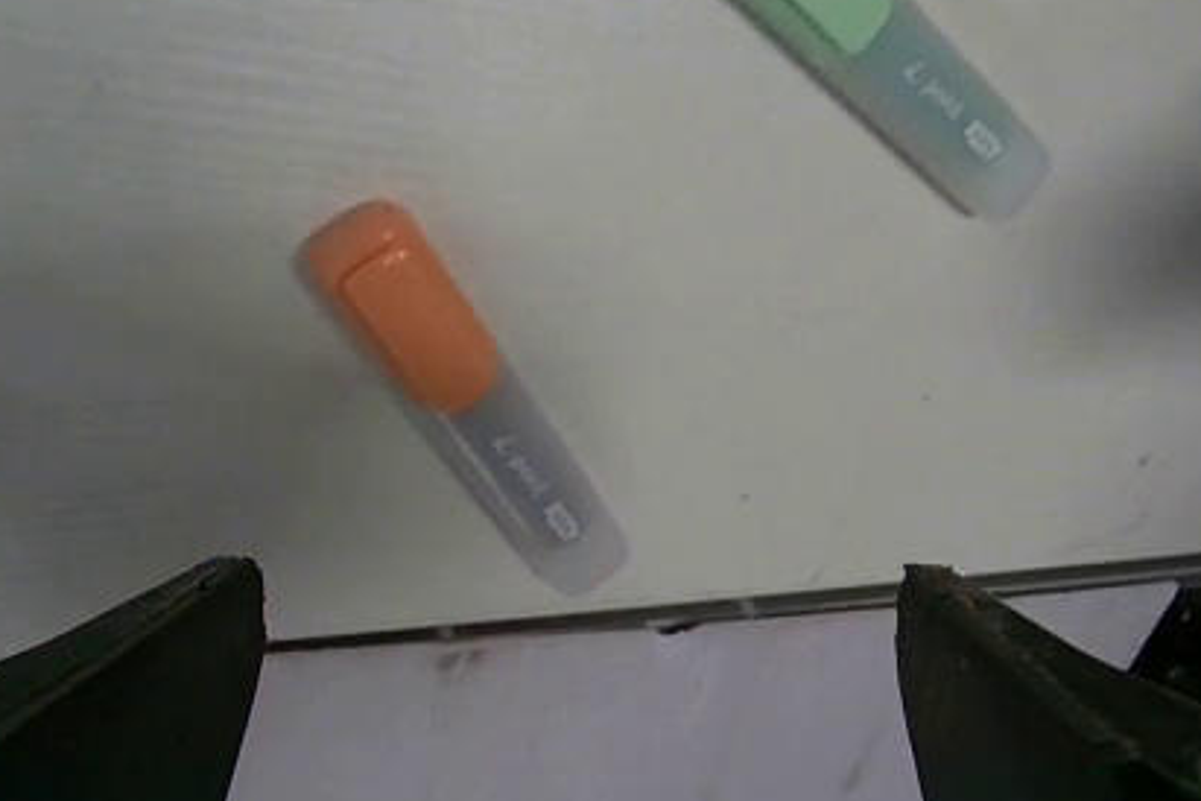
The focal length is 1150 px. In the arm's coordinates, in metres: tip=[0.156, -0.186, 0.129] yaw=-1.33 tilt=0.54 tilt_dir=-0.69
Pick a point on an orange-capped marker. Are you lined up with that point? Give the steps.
Orange-capped marker: pixel (375, 264)
Going straight down, the gripper lands at: (363, 283)
Error right in the image ≈ 0.003 m
Error up in the image ≈ 0.003 m
Image right, in the arm's axes = (cos(yaw), sin(yaw)) = (cos(-1.33), sin(-1.33)) = (0.238, -0.971)
Image up, in the arm's axes = (-sin(yaw), cos(yaw)) = (0.971, 0.238)
Move = error right × image right + error up × image up = 0.003 × (0.238, -0.971) + 0.003 × (0.971, 0.238) = (0.004, -0.002) m
Goal = tip + move = (0.156, -0.186) + (0.004, -0.002) = (0.160, -0.188) m
Length of the move = √(0.004² + (-0.002)²) = 0.004 m
Lined up (within 0.02 m)? 0.004 < 0.02, so yes
